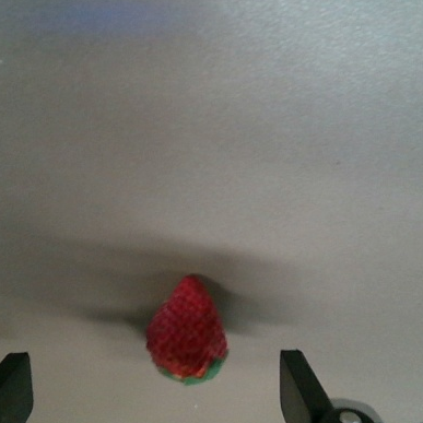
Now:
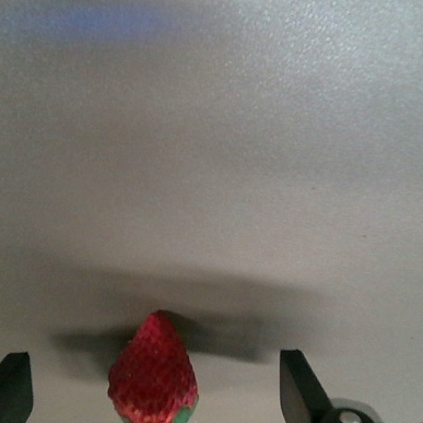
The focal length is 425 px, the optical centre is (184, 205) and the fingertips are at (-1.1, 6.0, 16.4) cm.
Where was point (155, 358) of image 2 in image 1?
[191, 314]
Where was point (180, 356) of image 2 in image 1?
[213, 314]
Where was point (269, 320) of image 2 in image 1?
[276, 298]
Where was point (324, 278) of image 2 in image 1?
[329, 258]
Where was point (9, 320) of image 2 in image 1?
[40, 294]
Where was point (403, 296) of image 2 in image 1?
[404, 277]
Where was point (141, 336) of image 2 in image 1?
[177, 295]
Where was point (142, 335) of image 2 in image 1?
[178, 294]
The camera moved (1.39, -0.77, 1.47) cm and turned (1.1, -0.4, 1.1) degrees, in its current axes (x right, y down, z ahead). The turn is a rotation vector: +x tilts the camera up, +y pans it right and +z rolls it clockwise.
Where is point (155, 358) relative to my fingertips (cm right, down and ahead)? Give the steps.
Same point in image 1: (191, 314)
Lens distortion: small
With the camera's turn undone = (191, 314) rotated by (-1.1, 0.4, -1.1) degrees = (196, 323)
Shift in x = 196 - 155 = 41 px
Pixels from centre = 196 - 184 = 12 px
Depth = (focal length · move right - pixels from centre · move ahead) / shift = (425 · 1.39 - 12 · 1.47) / 41 = (590.75 - 17.64) / 41 = 573.11 / 41 = 14.0 cm
Right of the camera = (x - centre x) · depth / focal length = (155 - 184) · 14.0 / 425 = -1.0 cm
Down from the camera = (y - centre y) · depth / focal length = (358 - 205) · 14.0 / 425 = 5.0 cm
From the fingertips = (right, down, depth) - fingertips = (-1.0, 5.0, 14.0) - (-1.1, 6.0, 16.4) = (0.1, -1.0, -2.4) cm
Between the fingers? maybe
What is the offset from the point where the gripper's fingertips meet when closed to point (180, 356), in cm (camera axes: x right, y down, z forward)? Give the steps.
Same point in image 1: (213, 314)
Lens distortion: small
With the camera's turn undone = (213, 314) rotated by (-1.1, 0.4, -1.1) degrees = (218, 322)
Shift in x = 218 - 180 = 38 px
Pixels from centre = 218 - 184 = 34 px
Depth = (focal length · move right - pixels from centre · move ahead) / shift = (425 · 1.39 - 34 · 1.47) / 38 = (590.75 - 49.98) / 38 = 540.77 / 38 = 14.2 cm
Right of the camera = (x - centre x) · depth / focal length = (180 - 184) · 14.2 / 425 = -0.1 cm
Down from the camera = (y - centre y) · depth / focal length = (356 - 205) · 14.2 / 425 = 5.0 cm
From the fingertips = (right, down, depth) - fingertips = (-0.1, 5.0, 14.2) - (-1.1, 6.0, 16.4) = (1.0, -1.0, -2.2) cm
Between the fingers? maybe
